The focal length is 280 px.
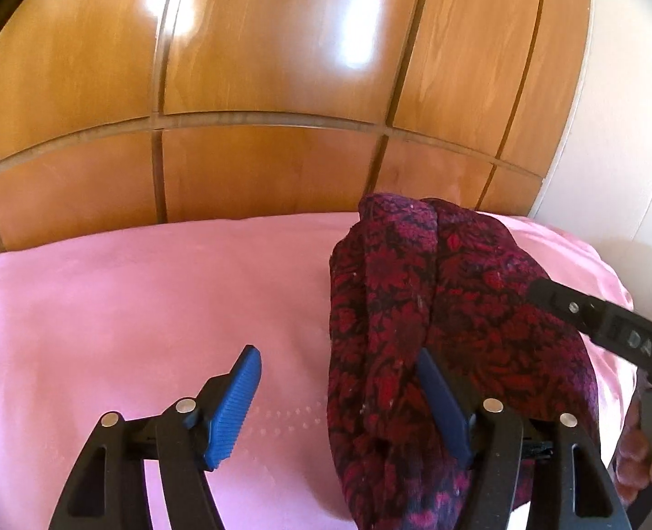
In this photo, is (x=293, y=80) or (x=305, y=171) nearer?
(x=293, y=80)

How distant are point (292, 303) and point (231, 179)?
0.909 feet

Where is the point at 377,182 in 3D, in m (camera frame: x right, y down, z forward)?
(0.105, -0.173, 0.564)

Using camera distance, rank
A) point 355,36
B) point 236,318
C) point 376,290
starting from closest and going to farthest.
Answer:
point 376,290 → point 236,318 → point 355,36

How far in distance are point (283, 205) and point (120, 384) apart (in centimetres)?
41.6

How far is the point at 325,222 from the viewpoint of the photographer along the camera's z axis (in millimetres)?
392

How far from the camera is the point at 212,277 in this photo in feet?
0.905

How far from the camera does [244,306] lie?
259mm

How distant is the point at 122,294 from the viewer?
0.755 ft

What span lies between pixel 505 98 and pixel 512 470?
2.531ft

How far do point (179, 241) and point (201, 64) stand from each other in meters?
0.245

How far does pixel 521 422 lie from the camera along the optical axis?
5.5cm

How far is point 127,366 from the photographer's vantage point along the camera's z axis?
0.183 m

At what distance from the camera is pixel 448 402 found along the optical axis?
75 millimetres

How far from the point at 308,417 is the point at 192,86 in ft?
1.376

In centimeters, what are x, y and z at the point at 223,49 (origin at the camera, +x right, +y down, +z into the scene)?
(-14.4, -29.2, 28.1)

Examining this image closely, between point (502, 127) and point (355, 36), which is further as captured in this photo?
point (502, 127)

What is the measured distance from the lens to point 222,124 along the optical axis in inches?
14.55

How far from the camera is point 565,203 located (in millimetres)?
755

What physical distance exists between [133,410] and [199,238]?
20.9 centimetres

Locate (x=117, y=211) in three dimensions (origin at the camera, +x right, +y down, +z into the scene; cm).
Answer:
(-35.5, -9.5, 37.6)

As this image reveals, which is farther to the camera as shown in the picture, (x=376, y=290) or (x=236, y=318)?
(x=236, y=318)

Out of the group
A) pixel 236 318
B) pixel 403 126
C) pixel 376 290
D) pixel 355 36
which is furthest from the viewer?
pixel 403 126
